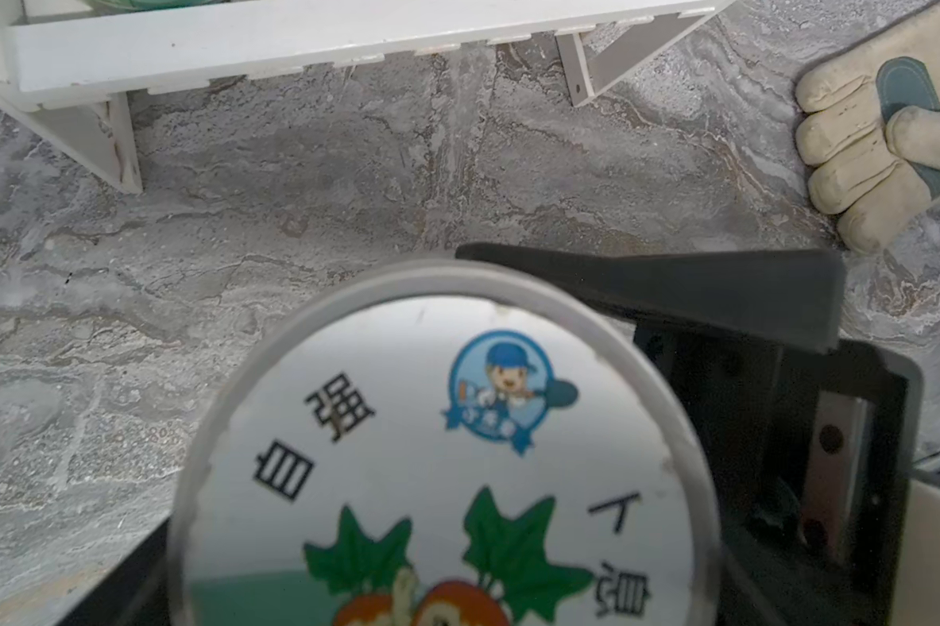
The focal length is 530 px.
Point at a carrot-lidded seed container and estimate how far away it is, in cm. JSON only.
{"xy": [445, 535], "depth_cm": 7.7}
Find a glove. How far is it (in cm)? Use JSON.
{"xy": [911, 108], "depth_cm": 42.4}
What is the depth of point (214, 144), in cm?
30.7
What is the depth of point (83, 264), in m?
0.283
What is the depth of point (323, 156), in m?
0.322
